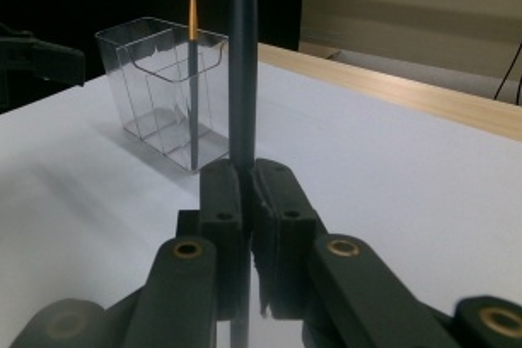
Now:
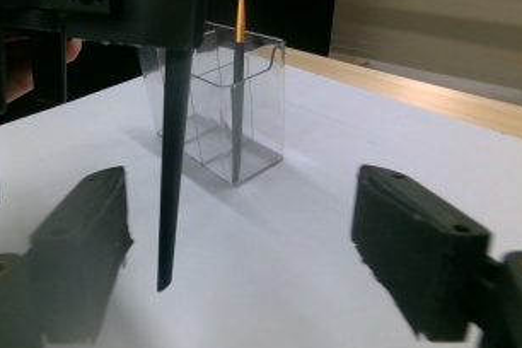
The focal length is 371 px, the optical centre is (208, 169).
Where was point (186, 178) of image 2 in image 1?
[150, 167]
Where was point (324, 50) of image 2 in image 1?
[294, 43]
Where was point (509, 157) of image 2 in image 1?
[439, 138]
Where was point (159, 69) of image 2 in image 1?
[120, 67]
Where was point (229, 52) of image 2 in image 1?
[184, 49]
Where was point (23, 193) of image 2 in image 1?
out of view
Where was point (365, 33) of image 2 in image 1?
[335, 23]
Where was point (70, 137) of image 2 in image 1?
[40, 133]
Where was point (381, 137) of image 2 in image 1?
[330, 124]
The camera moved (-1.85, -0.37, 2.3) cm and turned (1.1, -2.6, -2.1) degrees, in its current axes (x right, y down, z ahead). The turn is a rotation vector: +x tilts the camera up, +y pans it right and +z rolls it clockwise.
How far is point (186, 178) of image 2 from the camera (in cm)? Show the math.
In image 1: (150, 167)
Lens distortion: small
Corrected for the turn = (150, 167) rotated by (-1.1, 2.6, 2.1) degrees = (167, 172)
Disparity in x = 167 - 186 = -19 px
Pixels from centre = 167 - 208 = -41 px
Depth = (focal length * move right - pixels from centre * move ahead) / disparity = (371 * (-1.85) - (-41) * 2.3) / (-19) = (-686.35 - (-94.3)) / (-19) = -592.05 / (-19) = 31.2 cm
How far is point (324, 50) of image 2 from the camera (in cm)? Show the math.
In image 1: (294, 43)
Lens distortion: small
Corrected for the turn = (294, 43) rotated by (-1.1, 2.6, 2.1) degrees = (316, 53)
Disparity in x = 316 - 324 = -8 px, too small to triangulate
Depth ~ 130.8 cm
